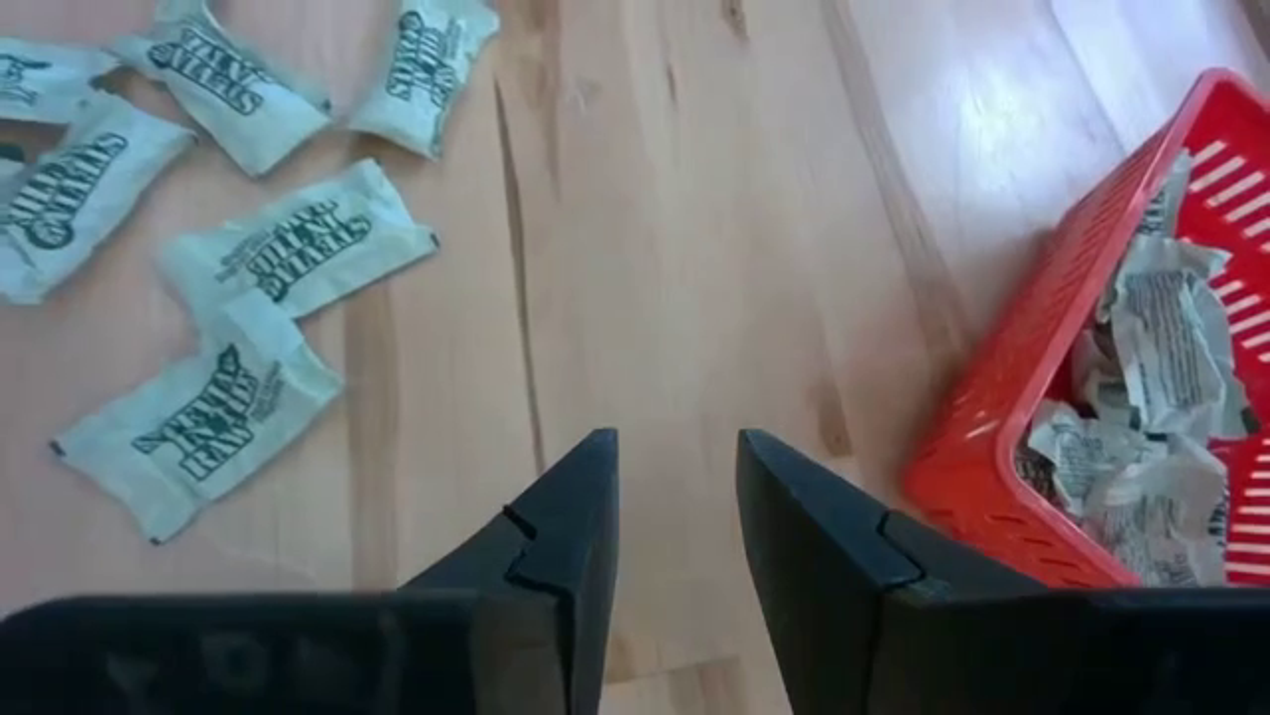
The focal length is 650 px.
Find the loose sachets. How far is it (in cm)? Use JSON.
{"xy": [298, 243], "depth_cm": 15.7}
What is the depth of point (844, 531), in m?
0.071
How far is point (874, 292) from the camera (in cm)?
19.7
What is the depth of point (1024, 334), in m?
0.163
